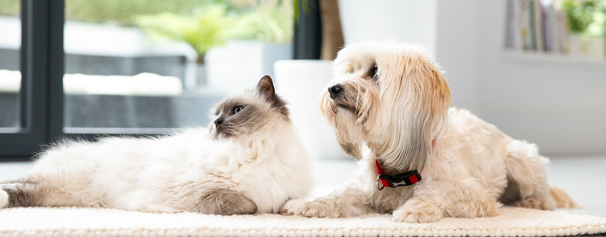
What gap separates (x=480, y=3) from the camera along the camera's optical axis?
12.0 feet

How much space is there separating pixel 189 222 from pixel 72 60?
2832 millimetres

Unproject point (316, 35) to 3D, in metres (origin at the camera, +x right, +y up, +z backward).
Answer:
(0.13, 0.76, -4.21)

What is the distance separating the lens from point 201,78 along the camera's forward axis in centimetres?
405

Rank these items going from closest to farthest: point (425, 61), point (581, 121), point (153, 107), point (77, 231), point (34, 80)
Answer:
point (77, 231)
point (425, 61)
point (34, 80)
point (153, 107)
point (581, 121)

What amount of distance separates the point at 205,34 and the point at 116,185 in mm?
2758

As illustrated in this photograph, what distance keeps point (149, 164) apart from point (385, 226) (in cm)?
76

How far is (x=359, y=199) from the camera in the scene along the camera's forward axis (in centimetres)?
153

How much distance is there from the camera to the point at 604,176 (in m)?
2.94

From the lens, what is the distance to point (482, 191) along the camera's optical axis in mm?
1473

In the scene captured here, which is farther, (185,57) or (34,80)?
(185,57)

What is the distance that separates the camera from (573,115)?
15.5 feet

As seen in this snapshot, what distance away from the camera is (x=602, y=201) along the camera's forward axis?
2029mm

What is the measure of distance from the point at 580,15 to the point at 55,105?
193 inches

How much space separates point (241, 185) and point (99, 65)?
2783mm

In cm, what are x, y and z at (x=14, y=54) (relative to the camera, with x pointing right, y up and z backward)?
(-202, 45, -321)

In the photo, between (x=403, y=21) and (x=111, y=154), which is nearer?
(x=111, y=154)

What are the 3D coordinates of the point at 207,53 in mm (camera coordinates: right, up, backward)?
(-844, 579, -4070)

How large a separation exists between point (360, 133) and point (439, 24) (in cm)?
210

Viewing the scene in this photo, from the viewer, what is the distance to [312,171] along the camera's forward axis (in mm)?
1519

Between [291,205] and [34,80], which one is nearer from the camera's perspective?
[291,205]

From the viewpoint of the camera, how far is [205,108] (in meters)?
4.09

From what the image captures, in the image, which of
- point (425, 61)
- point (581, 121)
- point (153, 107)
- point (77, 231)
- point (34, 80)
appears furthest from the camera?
point (581, 121)
